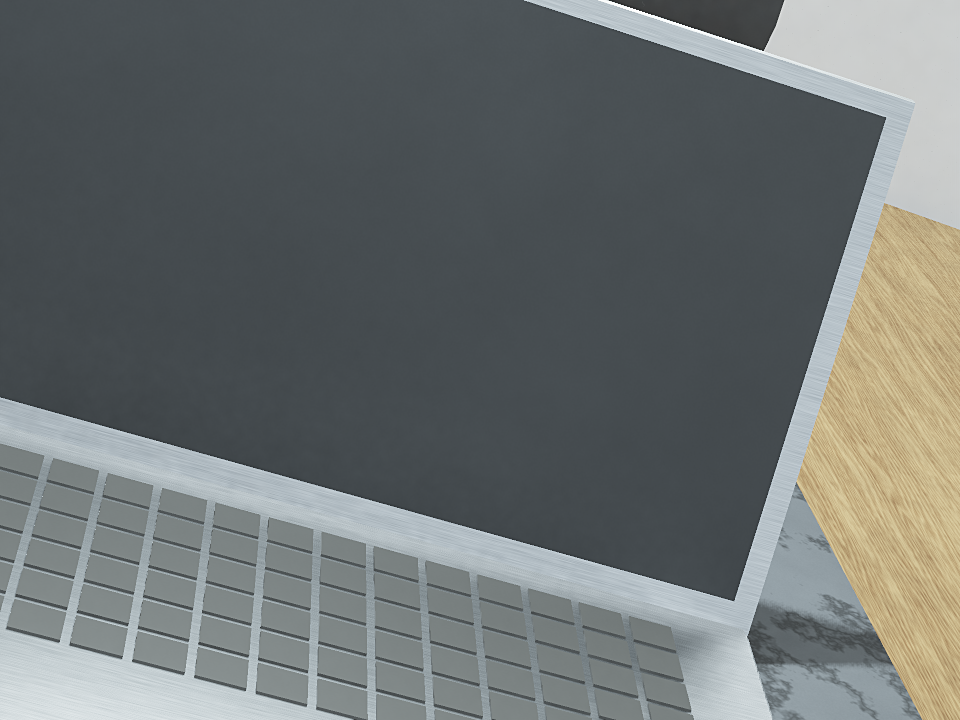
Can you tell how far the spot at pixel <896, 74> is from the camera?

438.4 centimeters.

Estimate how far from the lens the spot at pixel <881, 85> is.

439.4 centimeters.

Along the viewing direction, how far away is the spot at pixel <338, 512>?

78.8 centimeters.

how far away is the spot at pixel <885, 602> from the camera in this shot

274.9 centimeters.

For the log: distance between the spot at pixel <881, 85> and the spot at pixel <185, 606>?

385.0 centimeters.

